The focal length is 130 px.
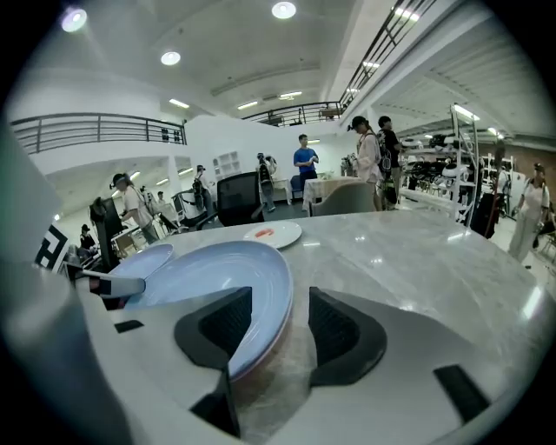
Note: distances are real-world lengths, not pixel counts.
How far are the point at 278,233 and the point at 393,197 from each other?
75.66 inches

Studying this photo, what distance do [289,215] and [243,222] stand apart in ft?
6.062

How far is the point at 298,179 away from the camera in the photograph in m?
3.796

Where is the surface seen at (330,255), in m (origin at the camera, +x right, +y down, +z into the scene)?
(0.094, 0.057, 0.228)

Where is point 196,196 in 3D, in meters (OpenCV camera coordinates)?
(-2.299, -0.786, 3.314)

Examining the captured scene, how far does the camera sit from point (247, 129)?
342.7 centimetres

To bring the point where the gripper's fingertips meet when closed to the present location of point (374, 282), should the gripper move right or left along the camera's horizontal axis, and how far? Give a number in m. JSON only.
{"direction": "right", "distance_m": 0.141}

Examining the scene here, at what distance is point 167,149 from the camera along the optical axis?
10.064 ft

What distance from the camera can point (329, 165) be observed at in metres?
5.499

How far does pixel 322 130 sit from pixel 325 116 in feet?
2.368

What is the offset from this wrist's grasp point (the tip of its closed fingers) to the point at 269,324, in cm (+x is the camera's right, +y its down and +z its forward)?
(-0.3, 5.7, 1.8)

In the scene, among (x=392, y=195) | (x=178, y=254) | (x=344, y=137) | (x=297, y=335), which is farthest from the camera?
(x=344, y=137)

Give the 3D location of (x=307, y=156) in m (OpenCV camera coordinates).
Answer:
(0.581, -1.394, 2.497)

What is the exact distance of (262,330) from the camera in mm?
119

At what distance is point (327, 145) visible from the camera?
517.2cm

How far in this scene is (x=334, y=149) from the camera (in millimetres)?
5206

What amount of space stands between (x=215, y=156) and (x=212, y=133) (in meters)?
0.808

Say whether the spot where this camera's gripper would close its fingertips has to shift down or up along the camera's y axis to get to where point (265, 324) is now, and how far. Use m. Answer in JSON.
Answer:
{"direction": "down", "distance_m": 0.058}

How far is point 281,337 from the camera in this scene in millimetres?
114

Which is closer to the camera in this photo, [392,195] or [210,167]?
[392,195]

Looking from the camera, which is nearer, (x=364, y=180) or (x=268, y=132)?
(x=364, y=180)

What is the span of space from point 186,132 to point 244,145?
93.59 inches

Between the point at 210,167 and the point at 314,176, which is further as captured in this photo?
the point at 210,167

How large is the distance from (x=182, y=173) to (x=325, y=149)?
642.2 cm

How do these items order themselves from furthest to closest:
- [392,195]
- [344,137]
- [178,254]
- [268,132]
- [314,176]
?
[344,137] > [268,132] > [314,176] > [392,195] > [178,254]

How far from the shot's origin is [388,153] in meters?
1.208

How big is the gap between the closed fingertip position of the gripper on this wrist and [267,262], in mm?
112
